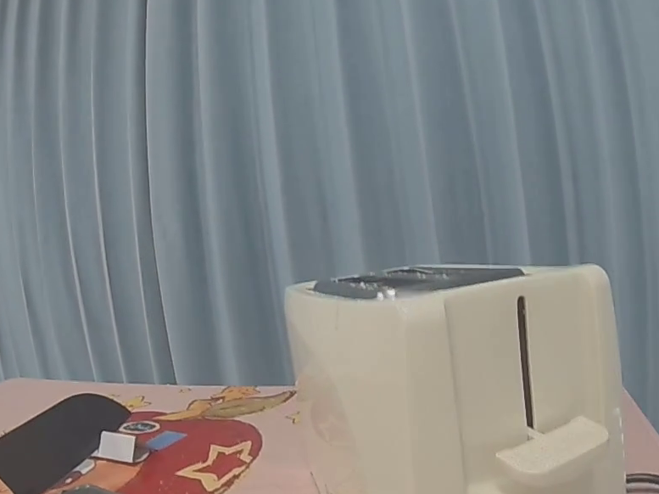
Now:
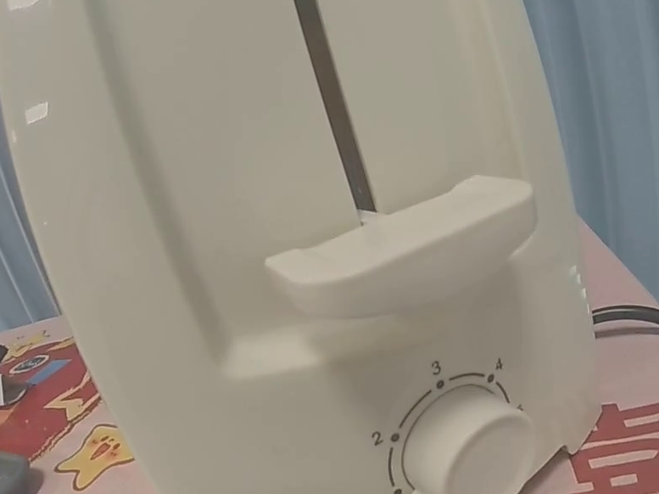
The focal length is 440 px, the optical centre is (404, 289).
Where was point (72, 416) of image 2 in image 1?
[210, 487]
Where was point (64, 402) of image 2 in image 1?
[197, 474]
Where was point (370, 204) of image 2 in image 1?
[532, 425]
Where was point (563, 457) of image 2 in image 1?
out of view
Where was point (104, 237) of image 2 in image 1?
[439, 438]
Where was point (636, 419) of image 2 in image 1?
out of view
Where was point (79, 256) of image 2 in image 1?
[426, 444]
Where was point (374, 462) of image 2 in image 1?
out of view
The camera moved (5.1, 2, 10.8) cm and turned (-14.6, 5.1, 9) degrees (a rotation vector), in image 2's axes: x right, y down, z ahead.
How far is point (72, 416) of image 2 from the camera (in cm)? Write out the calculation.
Match in image 1: (210, 487)
Lens distortion: too large to triangulate
Depth by eye ≈ 25.1 cm
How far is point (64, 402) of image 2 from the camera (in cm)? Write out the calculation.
Match in image 1: (197, 474)
Lens distortion: too large to triangulate
Depth by eye ≈ 27.2 cm
